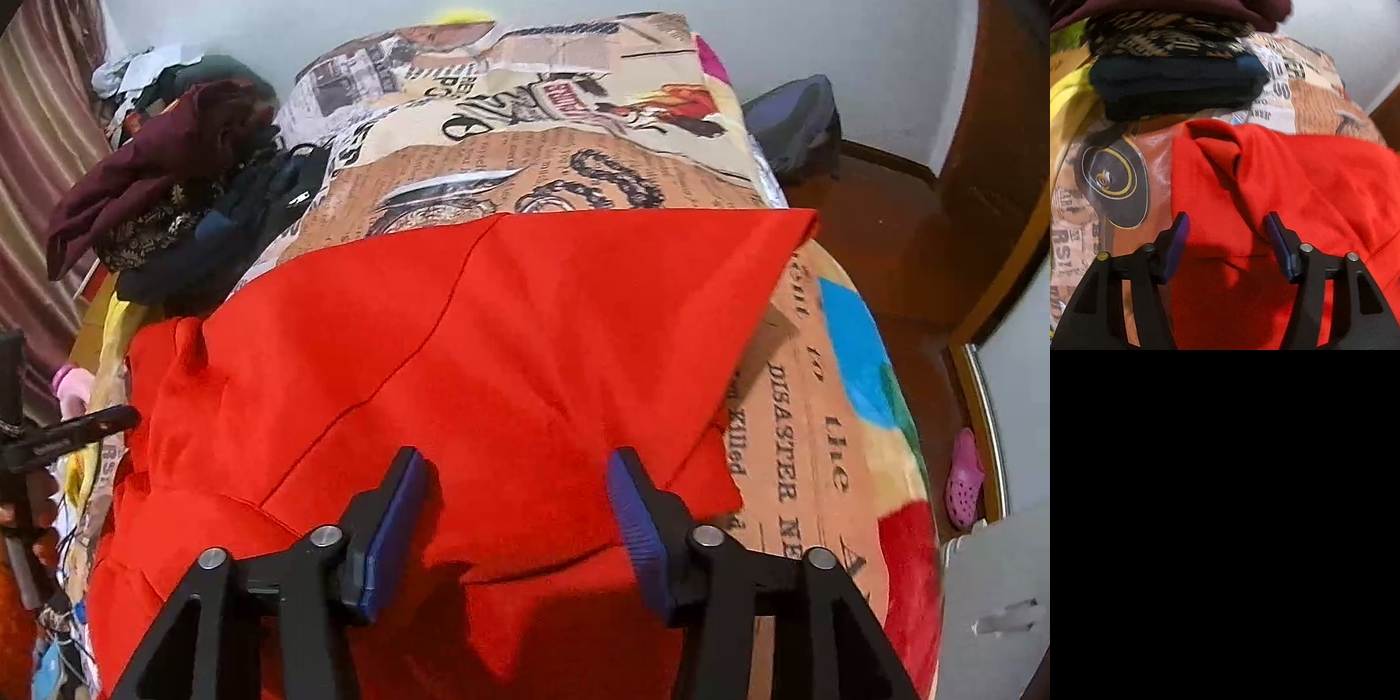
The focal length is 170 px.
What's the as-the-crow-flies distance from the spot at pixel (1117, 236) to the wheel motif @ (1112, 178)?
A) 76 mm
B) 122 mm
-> A)
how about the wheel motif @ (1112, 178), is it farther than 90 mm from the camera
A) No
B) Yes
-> B)
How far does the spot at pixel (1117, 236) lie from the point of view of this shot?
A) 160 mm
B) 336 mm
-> A)
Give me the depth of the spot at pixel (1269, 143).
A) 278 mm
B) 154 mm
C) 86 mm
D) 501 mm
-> B)
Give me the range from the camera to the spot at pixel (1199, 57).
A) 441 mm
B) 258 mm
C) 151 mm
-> C)
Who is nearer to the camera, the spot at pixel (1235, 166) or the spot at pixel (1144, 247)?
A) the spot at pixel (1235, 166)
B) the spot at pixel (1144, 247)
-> B)
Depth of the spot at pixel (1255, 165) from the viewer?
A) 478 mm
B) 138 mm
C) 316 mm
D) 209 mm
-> B)
